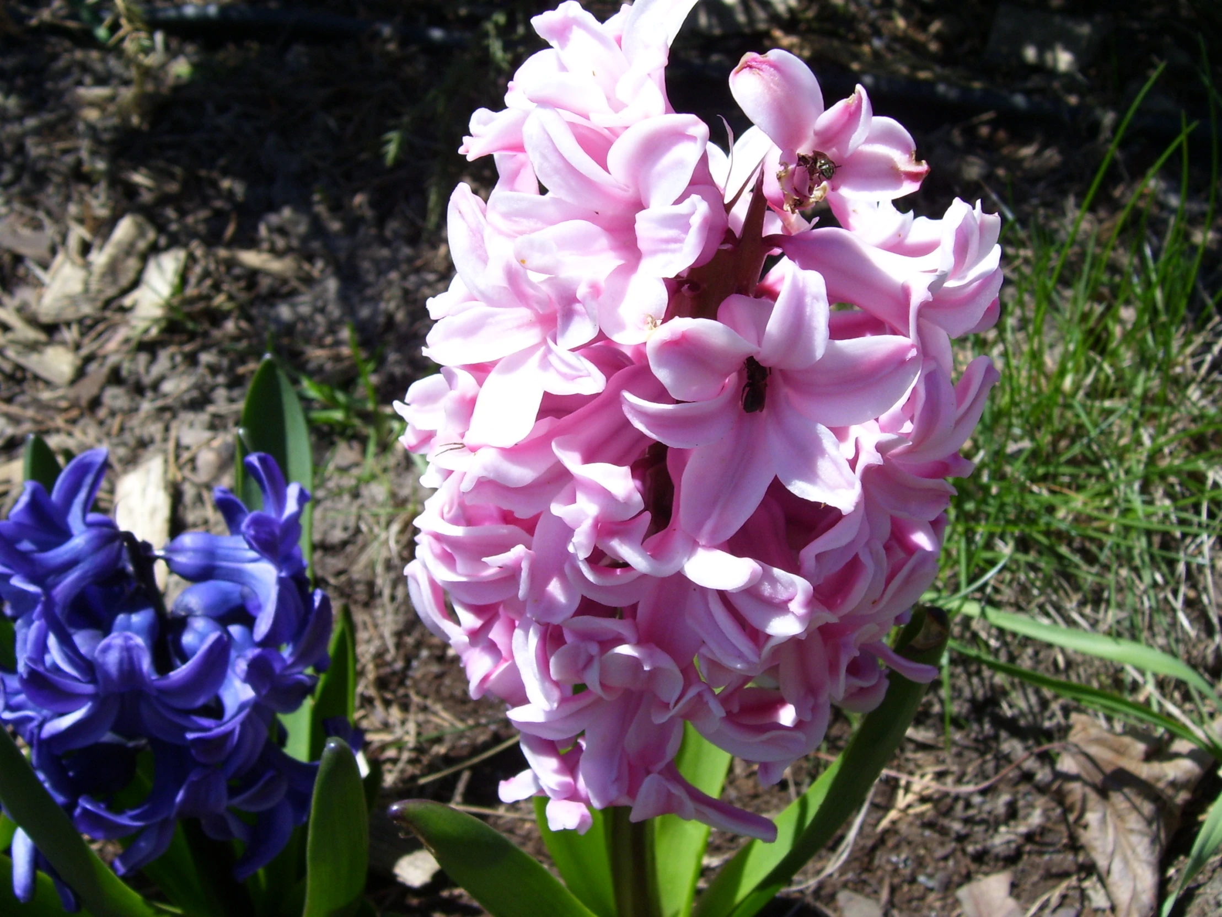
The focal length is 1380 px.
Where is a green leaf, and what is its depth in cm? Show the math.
Position in the image: (275, 440)
Opposite edges: (263, 360), (307, 563)
Apparent size = sqrt((307 - 263)**2 + (563 - 360)**2) = 208 px
True size ~ 4.7 cm
Distance = focal length * true size / apparent size = 1380 * 4.7 / 208 = 31.2 cm
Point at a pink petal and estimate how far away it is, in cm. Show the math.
Position in the image: (855, 379)
Opposite edges: (791, 404), (918, 356)
Apparent size = sqrt((918 - 791)**2 + (404 - 356)**2) = 136 px
True size ~ 2.0 cm
Distance = focal length * true size / apparent size = 1380 * 2.0 / 136 = 20.3 cm
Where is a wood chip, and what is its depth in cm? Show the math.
Position in the image: (145, 506)
Opposite edges: (140, 463), (157, 586)
Apparent size = sqrt((157 - 140)**2 + (586 - 463)**2) = 124 px
True size ~ 3.6 cm
Distance = focal length * true size / apparent size = 1380 * 3.6 / 124 = 40.1 cm
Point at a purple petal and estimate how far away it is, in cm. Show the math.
Position in the image: (80, 485)
Opposite edges: (69, 526), (94, 449)
Apparent size = sqrt((94 - 69)**2 + (526 - 449)**2) = 81 px
True size ~ 1.6 cm
Distance = focal length * true size / apparent size = 1380 * 1.6 / 81 = 27.3 cm
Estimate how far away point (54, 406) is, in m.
0.44
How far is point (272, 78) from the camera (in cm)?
51.5
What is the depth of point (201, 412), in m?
0.43
